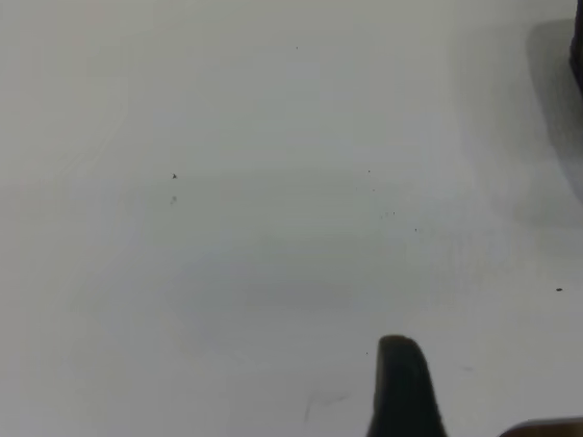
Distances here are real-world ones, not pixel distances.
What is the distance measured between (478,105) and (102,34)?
1.088ft

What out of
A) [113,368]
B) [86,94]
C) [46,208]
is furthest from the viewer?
[86,94]

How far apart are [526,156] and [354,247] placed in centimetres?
15.9

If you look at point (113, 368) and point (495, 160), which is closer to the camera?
point (113, 368)

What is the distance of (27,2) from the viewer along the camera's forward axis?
1.951 ft

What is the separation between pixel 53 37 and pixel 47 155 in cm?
12.5

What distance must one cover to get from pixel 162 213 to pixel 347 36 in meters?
0.230

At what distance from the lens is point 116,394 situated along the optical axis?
421 mm

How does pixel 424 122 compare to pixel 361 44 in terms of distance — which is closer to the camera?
pixel 424 122

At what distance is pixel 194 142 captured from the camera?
518mm

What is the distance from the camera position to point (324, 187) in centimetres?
49.5

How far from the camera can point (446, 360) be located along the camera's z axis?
426 mm

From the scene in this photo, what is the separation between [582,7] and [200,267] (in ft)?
1.150

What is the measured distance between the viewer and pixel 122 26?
57.9 cm

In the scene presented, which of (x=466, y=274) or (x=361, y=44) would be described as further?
(x=361, y=44)

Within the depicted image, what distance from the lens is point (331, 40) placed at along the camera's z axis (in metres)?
0.568

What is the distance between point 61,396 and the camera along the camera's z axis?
42.2 cm

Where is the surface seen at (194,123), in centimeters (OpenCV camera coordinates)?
(-8.0, -7.8, 52.7)

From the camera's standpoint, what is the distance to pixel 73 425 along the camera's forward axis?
412 mm

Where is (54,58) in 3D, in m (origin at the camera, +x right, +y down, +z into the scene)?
(-0.205, -0.139, 0.563)

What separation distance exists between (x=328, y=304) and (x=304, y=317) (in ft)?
0.065

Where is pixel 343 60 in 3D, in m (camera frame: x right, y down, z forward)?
(0.045, -0.136, 0.556)

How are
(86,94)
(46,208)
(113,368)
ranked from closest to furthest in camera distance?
(113,368)
(46,208)
(86,94)
